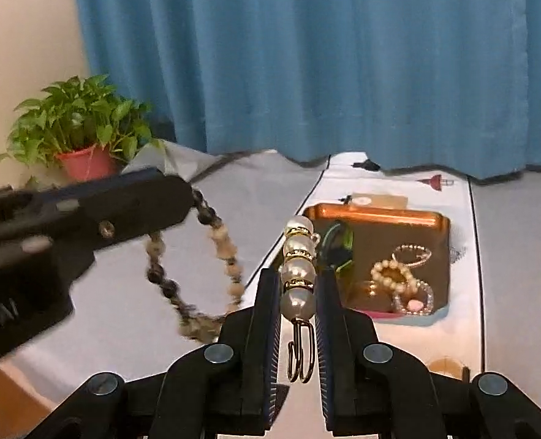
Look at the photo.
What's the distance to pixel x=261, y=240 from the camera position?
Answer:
Around 24.8 inches.
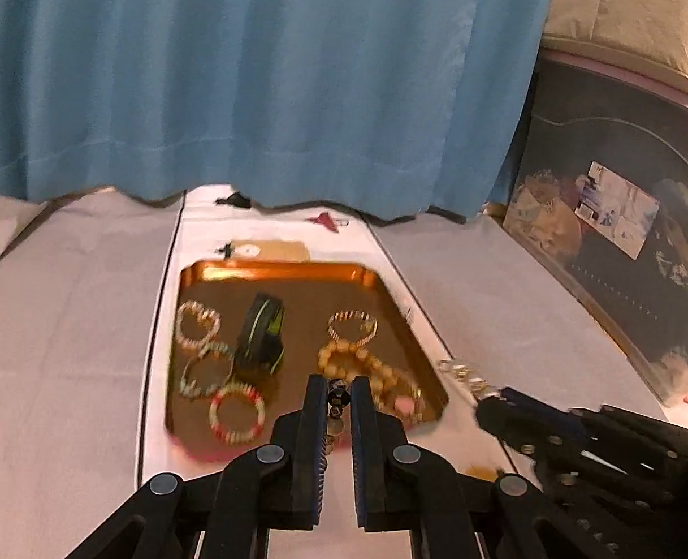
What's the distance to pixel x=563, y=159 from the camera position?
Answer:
Around 21.5 inches.
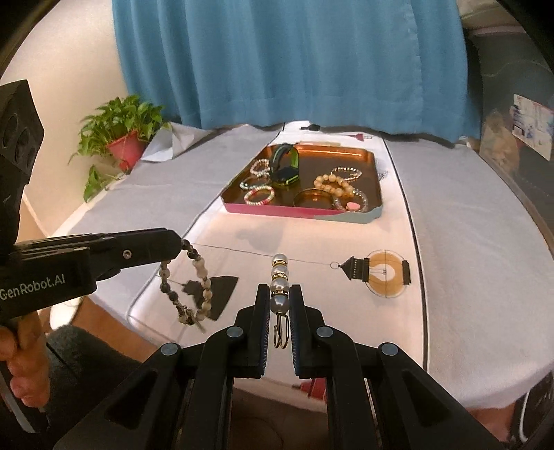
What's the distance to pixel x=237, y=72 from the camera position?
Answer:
Around 21.7 inches.
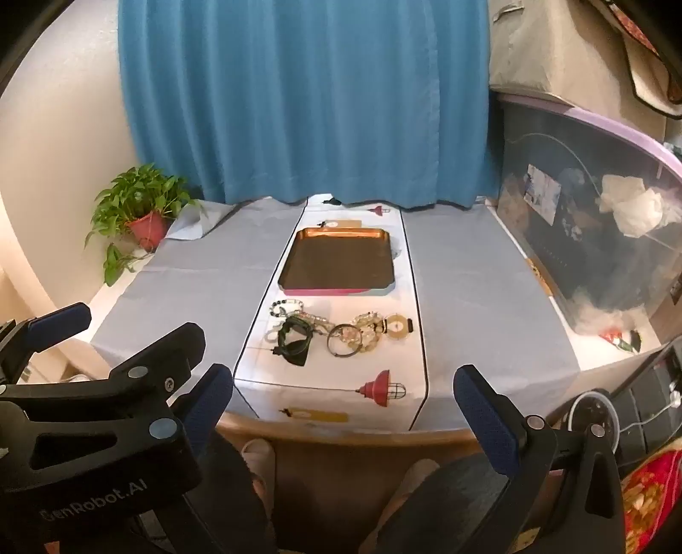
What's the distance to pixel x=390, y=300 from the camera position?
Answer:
Around 20.4 inches.
